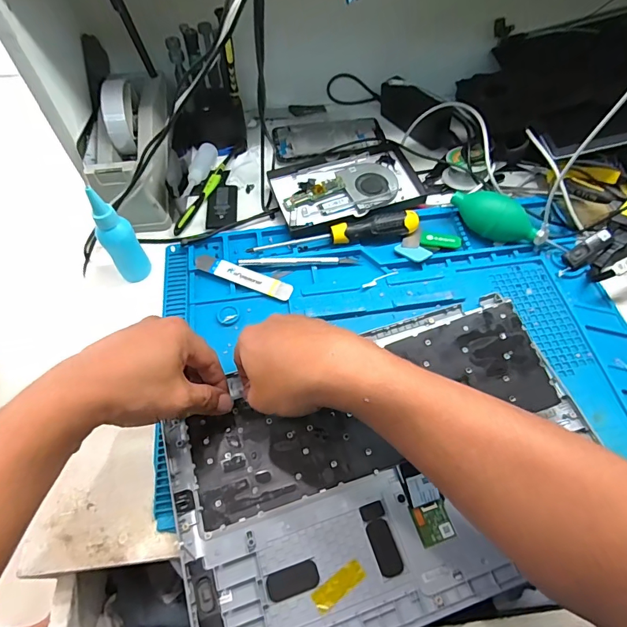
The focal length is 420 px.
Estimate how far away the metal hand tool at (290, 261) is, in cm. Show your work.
Opposite edges: (238, 263), (358, 260)
Physical size across the view ≈ 13.6 cm
Size in the image = √((358 − 238)² + (263 − 260)²) = 120 px
Distance = focal length × physical size ÷ size in the image = 420 × 13.6 ÷ 120 = 47.6 cm
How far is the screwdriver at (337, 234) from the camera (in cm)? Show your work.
Opposite edges: (246, 250), (419, 221)
Physical size across the view ≈ 20.3 cm
Size in the image = √((419 − 246)² + (250 − 221)²) = 175 px
Distance = focal length × physical size ÷ size in the image = 420 × 20.3 ÷ 175 = 48.7 cm
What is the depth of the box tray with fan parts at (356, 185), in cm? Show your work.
Opposite edges: (277, 204), (413, 169)
Physical size across the view ≈ 17.8 cm
Size in the image = √((413 − 277)² + (204 − 169)²) = 140 px
Distance = focal length × physical size ÷ size in the image = 420 × 17.8 ÷ 140 = 53.4 cm
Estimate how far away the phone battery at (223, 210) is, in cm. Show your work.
Opposite edges: (221, 185), (221, 228)
Physical size across the view ≈ 5.4 cm
Size in the image = 228 − 185 = 43 px
Distance = focal length × physical size ÷ size in the image = 420 × 5.4 ÷ 43 = 52.7 cm
